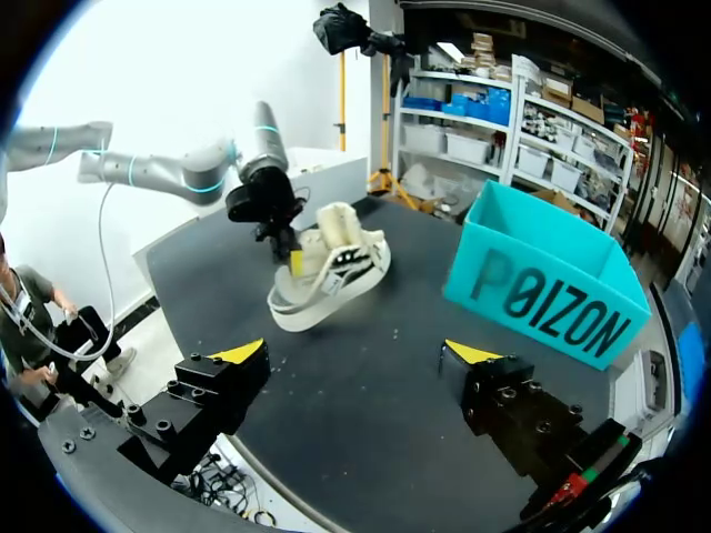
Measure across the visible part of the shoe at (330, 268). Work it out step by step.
True size: about 19.8 cm
Endpoints: (282, 327), (362, 230)
Size in pixels = sqrt((362 - 282)^2 + (327 - 230)^2) = 126 px
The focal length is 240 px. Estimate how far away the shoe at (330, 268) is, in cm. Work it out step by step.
Depth = focal length * true size / size in pixels = 240 * 19.8 / 126 = 37.7 cm
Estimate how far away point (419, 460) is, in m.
0.19
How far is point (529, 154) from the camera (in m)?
1.45
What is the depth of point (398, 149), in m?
2.31
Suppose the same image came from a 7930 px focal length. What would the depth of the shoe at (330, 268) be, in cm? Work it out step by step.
Depth = focal length * true size / size in pixels = 7930 * 19.8 / 126 = 1246.1 cm
